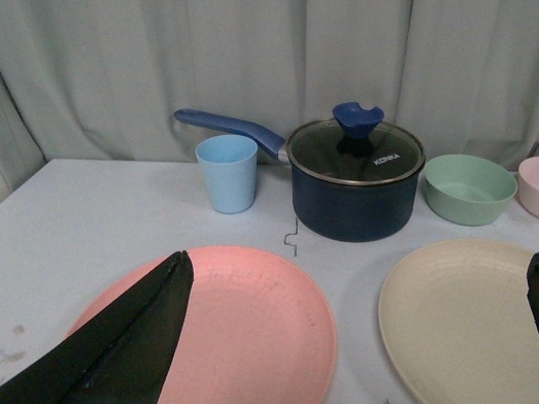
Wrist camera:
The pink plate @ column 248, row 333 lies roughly 32 cm from the fingertips.
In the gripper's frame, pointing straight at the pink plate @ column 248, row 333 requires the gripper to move down.
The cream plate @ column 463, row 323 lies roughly 34 cm from the fingertips.
